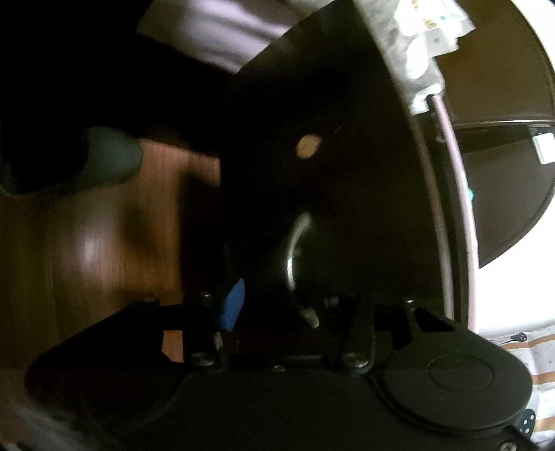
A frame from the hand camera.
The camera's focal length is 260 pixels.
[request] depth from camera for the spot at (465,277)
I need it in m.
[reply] The depth is 0.280 m.
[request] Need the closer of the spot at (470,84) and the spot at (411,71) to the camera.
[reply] It's the spot at (411,71).
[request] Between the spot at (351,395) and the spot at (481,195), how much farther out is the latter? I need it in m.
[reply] Estimated 0.492 m.
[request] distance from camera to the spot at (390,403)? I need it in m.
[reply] Close to 0.040 m.
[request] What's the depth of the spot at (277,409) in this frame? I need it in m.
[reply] It's roughly 0.041 m from the lens.
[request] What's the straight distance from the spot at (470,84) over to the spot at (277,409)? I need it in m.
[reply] Close to 0.719 m.
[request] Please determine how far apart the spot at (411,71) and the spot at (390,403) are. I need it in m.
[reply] Estimated: 0.486 m.
